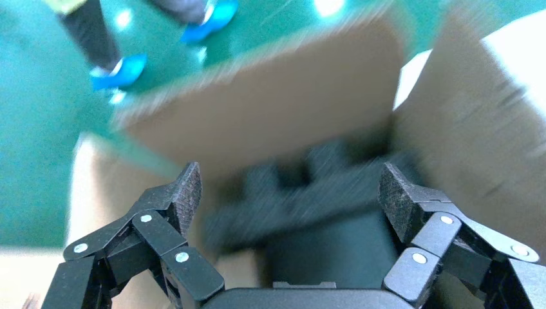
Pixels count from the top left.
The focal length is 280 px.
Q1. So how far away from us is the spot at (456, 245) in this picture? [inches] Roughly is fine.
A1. Approx. 4 in.

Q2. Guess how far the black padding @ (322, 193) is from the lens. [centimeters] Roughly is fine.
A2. Approx. 31 cm.

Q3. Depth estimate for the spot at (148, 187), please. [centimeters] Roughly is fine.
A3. Approx. 29 cm.

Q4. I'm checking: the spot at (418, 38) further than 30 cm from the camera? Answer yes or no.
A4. Yes.

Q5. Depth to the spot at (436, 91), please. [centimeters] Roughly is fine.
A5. Approx. 24 cm.

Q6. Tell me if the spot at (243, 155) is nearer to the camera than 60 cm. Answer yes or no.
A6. Yes.

